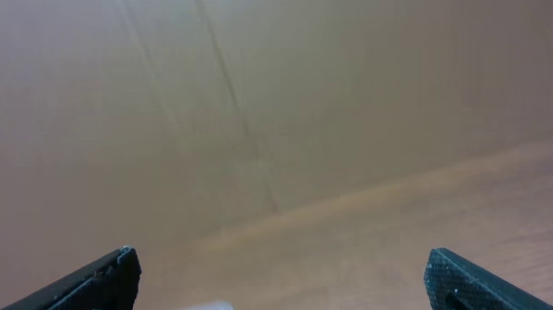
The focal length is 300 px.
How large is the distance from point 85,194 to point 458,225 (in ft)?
2.464

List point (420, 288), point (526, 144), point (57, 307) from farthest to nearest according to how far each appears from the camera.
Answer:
point (526, 144) > point (420, 288) > point (57, 307)

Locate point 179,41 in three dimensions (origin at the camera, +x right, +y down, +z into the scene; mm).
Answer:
(-189, -223, 589)

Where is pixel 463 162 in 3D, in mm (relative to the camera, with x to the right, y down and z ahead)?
(371, 16, 593)

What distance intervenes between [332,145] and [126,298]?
22.53 inches

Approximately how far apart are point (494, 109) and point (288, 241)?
48.8cm

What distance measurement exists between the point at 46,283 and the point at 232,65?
0.733 meters

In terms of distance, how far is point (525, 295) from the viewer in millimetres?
63

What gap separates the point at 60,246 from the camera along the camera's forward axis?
2.410ft

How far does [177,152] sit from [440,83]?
0.557 metres

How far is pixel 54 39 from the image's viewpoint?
597mm

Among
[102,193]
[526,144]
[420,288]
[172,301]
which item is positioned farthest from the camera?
[102,193]

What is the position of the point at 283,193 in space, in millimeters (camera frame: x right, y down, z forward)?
(14, 85, 670)

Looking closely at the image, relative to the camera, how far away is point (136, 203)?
0.692 meters

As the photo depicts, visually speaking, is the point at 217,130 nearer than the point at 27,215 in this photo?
Yes

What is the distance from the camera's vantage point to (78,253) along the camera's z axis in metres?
0.738

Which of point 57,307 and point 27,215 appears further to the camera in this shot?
point 27,215

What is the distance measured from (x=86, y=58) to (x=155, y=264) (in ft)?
1.505

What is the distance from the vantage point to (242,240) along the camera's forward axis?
2.066ft

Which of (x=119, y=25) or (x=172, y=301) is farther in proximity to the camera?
(x=119, y=25)

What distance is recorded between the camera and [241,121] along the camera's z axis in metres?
0.629

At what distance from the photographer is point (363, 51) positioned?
0.580 metres

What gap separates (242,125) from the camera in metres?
0.632
